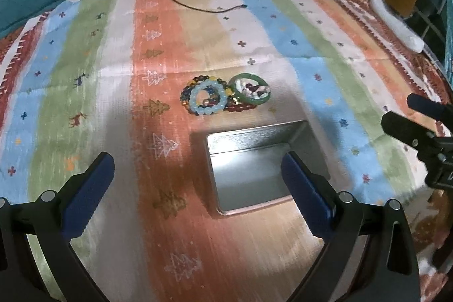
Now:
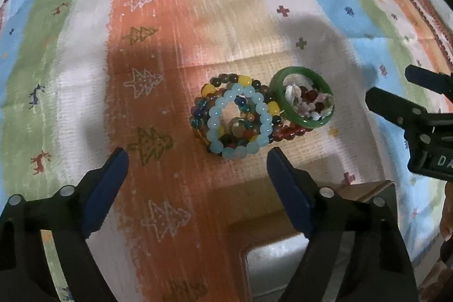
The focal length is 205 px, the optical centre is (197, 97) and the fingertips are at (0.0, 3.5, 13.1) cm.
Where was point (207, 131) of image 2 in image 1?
[189, 100]
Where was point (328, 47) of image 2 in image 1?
[270, 64]
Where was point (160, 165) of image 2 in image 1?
[161, 117]
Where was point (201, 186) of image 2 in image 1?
[184, 129]
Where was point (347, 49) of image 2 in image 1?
[285, 64]
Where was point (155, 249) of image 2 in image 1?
[153, 164]
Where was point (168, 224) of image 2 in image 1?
[163, 148]
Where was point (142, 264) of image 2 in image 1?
[143, 175]
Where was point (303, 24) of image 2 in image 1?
[254, 51]
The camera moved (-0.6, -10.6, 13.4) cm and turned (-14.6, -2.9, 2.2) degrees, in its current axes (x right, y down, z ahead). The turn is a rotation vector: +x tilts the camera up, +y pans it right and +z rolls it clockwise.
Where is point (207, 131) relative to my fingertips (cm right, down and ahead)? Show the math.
In image 1: (189, 100)
Lens distortion: small
Without the rotation = (189, 100) rotated by (14.6, 2.9, -2.2) degrees = (198, 47)
Disparity in y = 47 - 131 = -84 px
Pixels from centre = 47 - 97 = -50 px
Depth = (focal length * move down - pixels from centre * move ahead) / disparity = (205 * (-10.6) - (-50) * 13.4) / (-84) = (-2173 - (-670)) / (-84) = -1503 / (-84) = 17.9 cm
Right of the camera = (x - centre x) * depth / focal length = (207 - 197) * 17.9 / 205 = 0.9 cm
Down from the camera = (y - centre y) * depth / focal length = (131 - 97) * 17.9 / 205 = 3.0 cm
From the fingertips = (right, down, depth) - fingertips = (0.9, 3.0, 17.9) - (0.0, 3.5, 13.1) = (0.9, -0.5, 4.8) cm
Would closing now pinch that exact spot? no
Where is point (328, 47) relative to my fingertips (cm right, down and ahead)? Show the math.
In image 1: (270, 64)
Lens distortion: too large to triangulate
Depth ≈ 22.0 cm
Right of the camera ≈ 16.8 cm
Down from the camera ≈ -6.4 cm
From the fingertips = (right, down, depth) - fingertips = (16.8, -6.4, 22.0) - (0.0, 3.5, 13.1) = (16.8, -9.9, 8.9) cm
Would closing now pinch that exact spot? no
